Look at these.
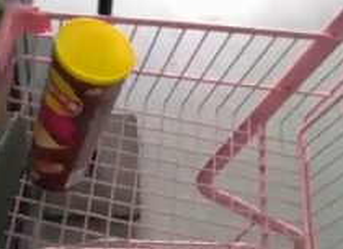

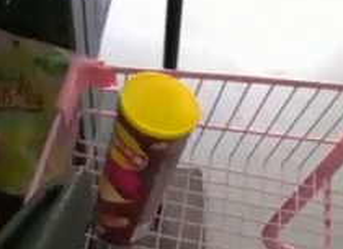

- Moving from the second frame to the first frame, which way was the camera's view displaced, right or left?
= right
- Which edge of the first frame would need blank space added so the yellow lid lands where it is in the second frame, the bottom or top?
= top
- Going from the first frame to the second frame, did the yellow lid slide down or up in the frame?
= down
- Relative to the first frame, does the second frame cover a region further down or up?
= up
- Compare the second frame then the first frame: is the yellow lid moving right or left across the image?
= left
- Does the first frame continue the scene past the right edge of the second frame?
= yes
